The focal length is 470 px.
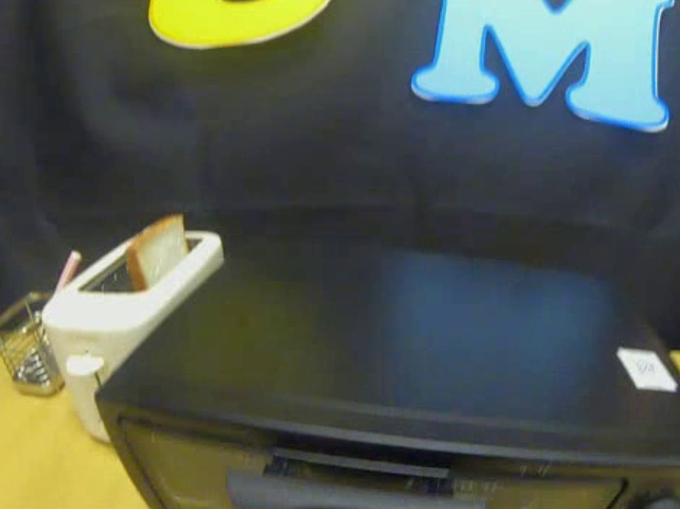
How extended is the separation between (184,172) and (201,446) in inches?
22.90

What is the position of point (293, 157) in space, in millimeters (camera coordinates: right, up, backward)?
(-68, 160, -650)

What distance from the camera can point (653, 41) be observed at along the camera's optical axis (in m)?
0.50

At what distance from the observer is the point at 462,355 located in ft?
0.74

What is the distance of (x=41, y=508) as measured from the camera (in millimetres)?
276

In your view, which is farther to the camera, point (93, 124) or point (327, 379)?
point (93, 124)

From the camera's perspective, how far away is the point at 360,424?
0.17 metres

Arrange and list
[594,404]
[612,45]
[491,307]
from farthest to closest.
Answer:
[612,45] > [491,307] > [594,404]

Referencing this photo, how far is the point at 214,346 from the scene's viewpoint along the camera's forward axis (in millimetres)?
231

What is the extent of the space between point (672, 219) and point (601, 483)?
610 mm

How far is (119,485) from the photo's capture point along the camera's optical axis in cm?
31.9

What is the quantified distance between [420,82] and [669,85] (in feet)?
1.21

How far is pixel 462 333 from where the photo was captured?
24.7 centimetres

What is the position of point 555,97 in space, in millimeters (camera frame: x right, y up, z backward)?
(280, 267, -564)

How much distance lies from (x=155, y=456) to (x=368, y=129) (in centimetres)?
54.3

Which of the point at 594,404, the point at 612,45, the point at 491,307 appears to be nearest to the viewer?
the point at 594,404

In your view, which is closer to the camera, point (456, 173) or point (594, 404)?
point (594, 404)

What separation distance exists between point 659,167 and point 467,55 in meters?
0.33

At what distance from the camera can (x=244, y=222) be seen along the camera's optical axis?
691 millimetres

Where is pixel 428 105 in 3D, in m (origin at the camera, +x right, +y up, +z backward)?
(0.109, 0.238, -0.600)

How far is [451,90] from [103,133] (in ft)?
1.77

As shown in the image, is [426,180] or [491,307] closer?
[491,307]

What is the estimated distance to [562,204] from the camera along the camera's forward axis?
60.8 centimetres
